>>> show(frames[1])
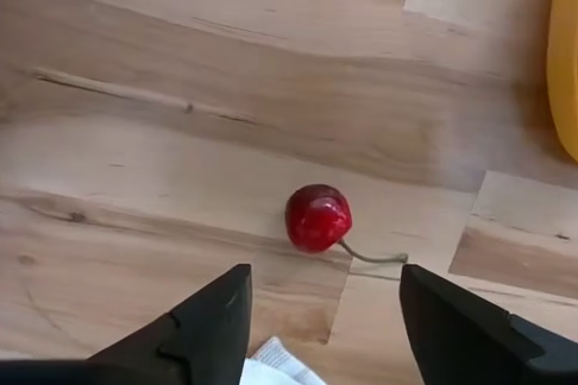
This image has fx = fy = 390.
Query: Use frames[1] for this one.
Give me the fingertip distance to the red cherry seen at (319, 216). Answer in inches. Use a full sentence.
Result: The red cherry seen at (319, 216) lies roughly 1.2 inches from the fingertips.
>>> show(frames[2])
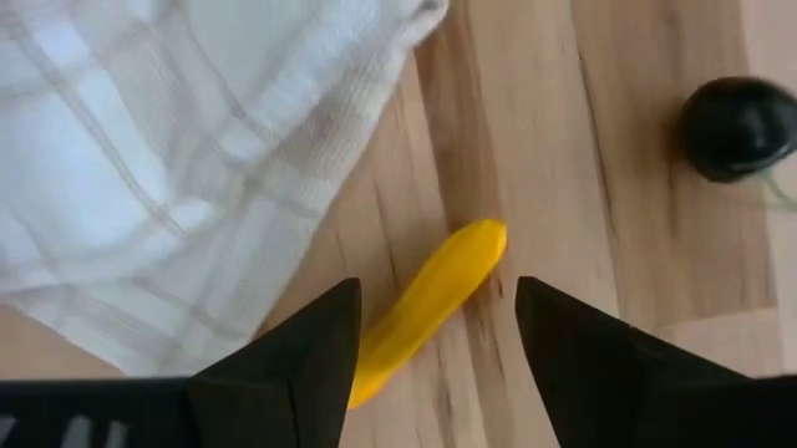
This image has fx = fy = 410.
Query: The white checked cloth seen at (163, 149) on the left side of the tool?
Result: yep
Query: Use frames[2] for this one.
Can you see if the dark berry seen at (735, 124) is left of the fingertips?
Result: nope
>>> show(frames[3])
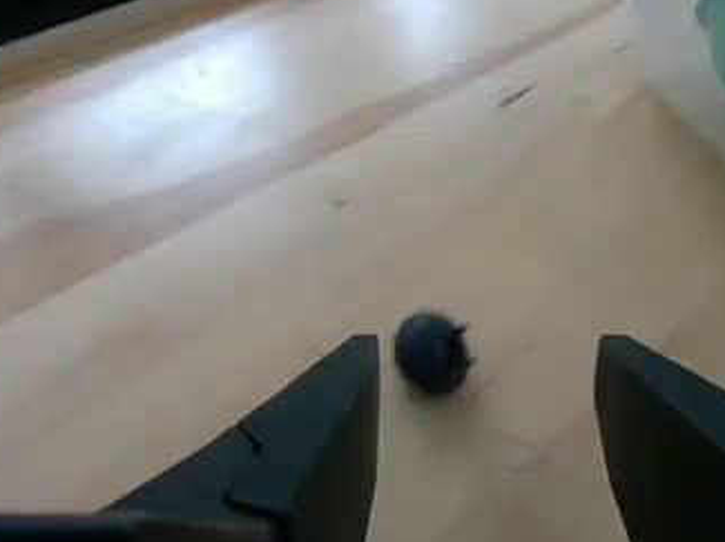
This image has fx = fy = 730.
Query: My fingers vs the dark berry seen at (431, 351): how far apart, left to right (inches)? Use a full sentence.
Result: The TCP must translate sideways to align with the dark berry seen at (431, 351), by 0.4 inches to the left.
